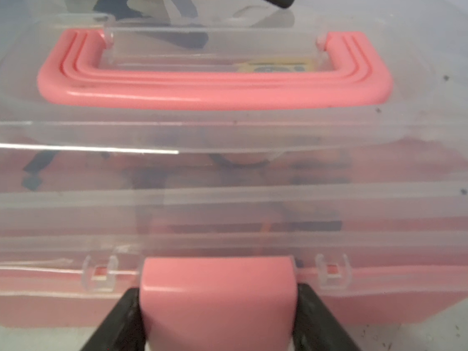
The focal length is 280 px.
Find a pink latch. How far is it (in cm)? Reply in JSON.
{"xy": [216, 305], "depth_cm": 7.9}
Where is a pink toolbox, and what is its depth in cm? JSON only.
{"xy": [152, 111], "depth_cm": 9.4}
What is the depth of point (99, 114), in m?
0.093
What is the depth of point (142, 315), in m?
0.083
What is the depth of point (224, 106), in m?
0.091
